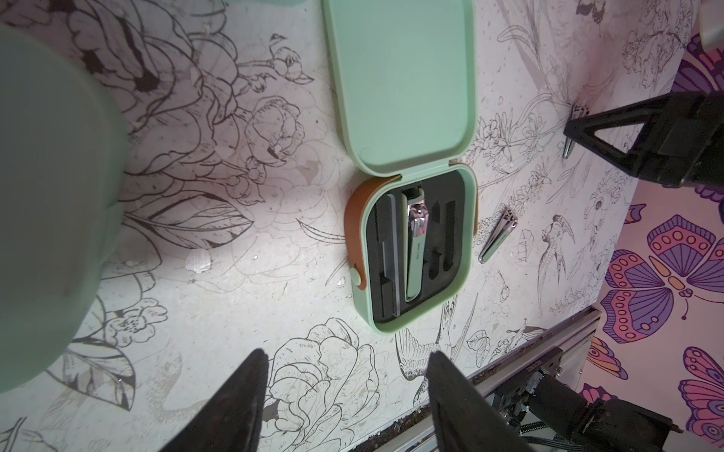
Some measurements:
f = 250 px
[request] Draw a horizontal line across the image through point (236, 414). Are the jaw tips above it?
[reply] yes
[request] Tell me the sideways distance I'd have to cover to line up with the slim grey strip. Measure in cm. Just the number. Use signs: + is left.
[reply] -3.1
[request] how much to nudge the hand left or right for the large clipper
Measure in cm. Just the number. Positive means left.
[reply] -4.8
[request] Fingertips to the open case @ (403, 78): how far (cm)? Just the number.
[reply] 15.1
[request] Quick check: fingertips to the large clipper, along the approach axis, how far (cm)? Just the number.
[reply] 9.2
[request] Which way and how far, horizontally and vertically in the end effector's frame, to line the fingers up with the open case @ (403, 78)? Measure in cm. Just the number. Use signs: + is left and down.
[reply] [-3.3, -9.2]
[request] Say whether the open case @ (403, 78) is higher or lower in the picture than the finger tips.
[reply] higher
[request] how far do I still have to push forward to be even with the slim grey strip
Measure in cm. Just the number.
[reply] 8.3
